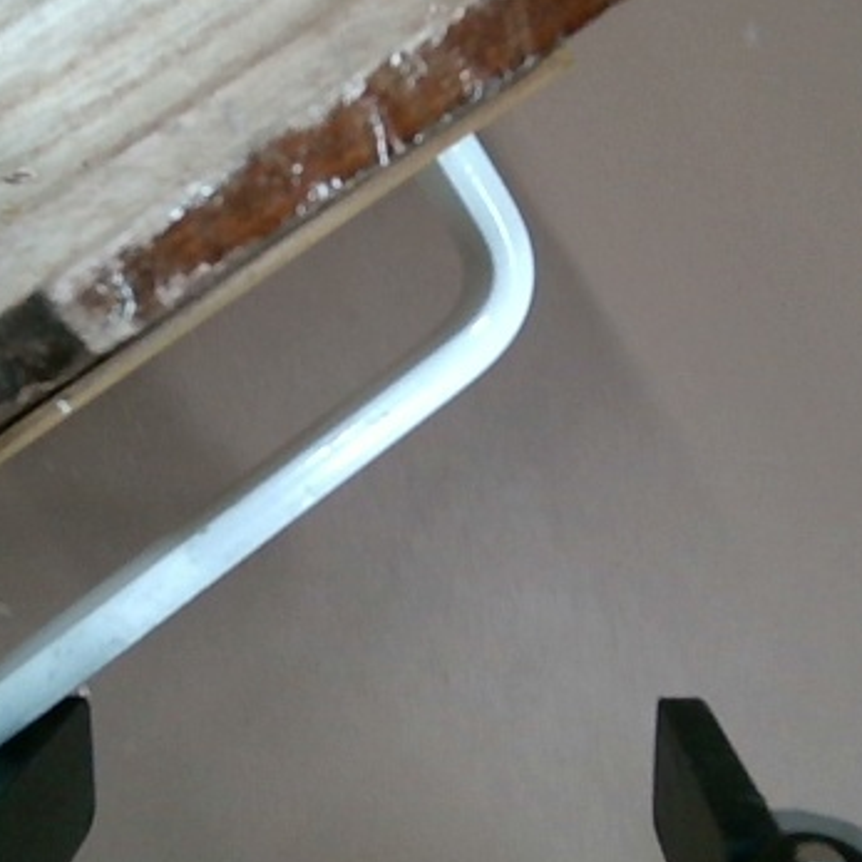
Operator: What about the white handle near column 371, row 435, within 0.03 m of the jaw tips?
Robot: no
